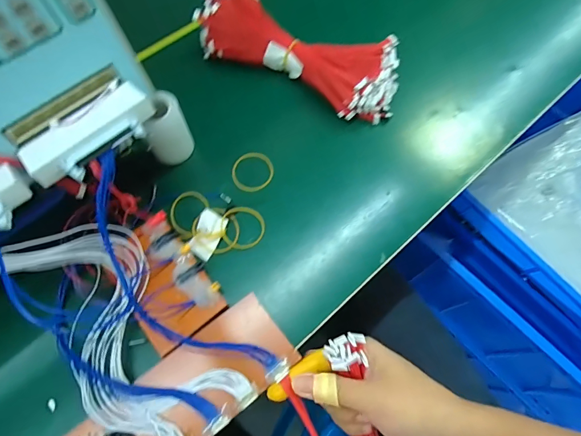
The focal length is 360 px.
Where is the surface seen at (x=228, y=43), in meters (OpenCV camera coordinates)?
(-0.076, -0.213, 0.438)

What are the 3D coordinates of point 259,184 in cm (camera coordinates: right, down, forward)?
(-3.4, -3.7, 39.0)

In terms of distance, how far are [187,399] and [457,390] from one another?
1.230 ft

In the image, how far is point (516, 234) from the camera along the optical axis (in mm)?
604

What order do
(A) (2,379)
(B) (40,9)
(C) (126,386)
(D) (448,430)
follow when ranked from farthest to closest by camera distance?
(A) (2,379), (C) (126,386), (D) (448,430), (B) (40,9)

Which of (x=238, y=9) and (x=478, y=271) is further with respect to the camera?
(x=478, y=271)

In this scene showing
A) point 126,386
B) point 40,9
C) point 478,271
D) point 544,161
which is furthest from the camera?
point 478,271

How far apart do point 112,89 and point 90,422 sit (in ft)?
0.876

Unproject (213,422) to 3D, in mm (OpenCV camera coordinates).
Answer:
(-61, 163, 286)

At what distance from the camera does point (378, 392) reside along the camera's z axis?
0.273 m

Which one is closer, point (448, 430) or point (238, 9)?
point (448, 430)

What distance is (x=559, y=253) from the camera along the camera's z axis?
66.4cm

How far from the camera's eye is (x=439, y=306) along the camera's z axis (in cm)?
80.9

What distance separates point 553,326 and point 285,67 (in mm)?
661

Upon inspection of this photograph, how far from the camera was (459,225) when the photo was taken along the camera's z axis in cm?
69.9

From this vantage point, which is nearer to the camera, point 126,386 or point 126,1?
point 126,386

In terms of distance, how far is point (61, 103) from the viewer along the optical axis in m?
0.274

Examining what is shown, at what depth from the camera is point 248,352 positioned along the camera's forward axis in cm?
30.2

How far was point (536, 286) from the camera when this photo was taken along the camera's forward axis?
0.637 metres

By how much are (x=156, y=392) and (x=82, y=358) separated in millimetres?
72

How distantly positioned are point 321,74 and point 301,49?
4.2cm

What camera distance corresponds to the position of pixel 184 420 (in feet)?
0.940

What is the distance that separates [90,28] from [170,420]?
0.303 m
